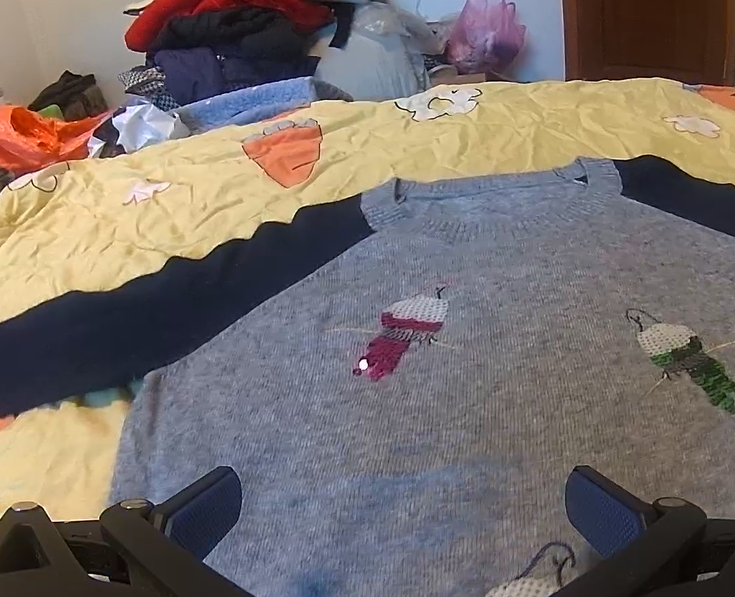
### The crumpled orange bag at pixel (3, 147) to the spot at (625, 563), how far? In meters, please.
Around 1.004 m.

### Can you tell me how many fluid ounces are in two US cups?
16 US fluid ounces

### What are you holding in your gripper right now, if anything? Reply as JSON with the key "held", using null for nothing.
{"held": null}

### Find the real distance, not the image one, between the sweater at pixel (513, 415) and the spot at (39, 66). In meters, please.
Around 3.003 m.

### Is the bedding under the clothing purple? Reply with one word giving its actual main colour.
Yellow

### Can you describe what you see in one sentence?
A grey knitted sweater with dark sleeves and small fishing-float-like designs lies spread out on a yellow patterned bedspread, with piles of clothes and plastic bags behind it and my open gripper in front.

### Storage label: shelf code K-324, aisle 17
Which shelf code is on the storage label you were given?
The shelf code on the label is K-324.

